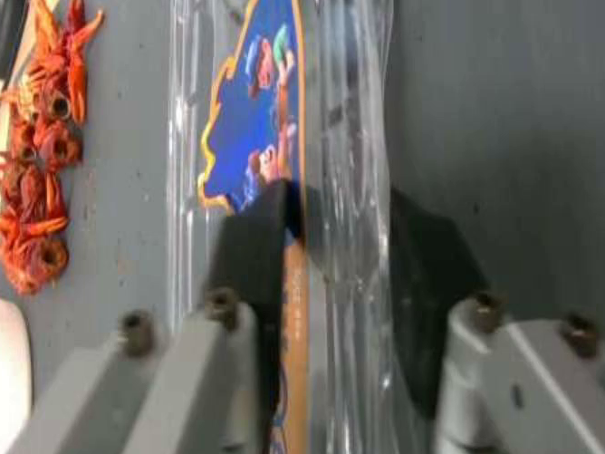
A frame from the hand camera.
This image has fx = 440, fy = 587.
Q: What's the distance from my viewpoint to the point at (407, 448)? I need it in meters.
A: 0.117 meters
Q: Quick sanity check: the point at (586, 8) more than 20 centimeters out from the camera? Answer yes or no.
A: no
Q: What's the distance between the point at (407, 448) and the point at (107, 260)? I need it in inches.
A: 9.2 inches
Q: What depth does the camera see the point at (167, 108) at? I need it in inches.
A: 10.0 inches
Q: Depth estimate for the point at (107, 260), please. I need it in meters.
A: 0.289 meters
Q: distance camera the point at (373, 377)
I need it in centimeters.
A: 12.4 centimeters
